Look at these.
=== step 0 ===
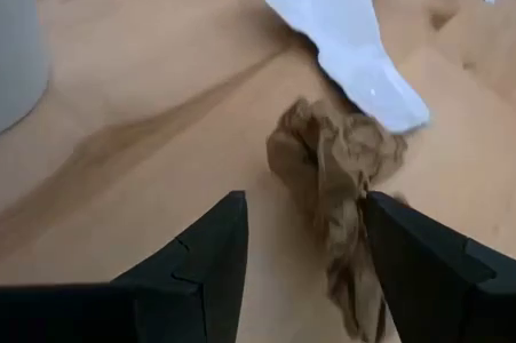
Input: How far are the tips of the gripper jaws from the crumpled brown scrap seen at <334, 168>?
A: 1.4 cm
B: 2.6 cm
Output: A
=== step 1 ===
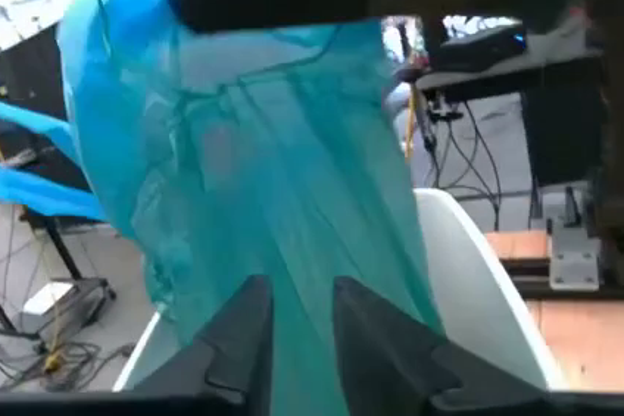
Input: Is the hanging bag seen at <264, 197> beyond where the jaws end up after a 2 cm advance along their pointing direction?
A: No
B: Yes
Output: B
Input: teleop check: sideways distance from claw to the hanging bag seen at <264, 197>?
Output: left 1.1 cm
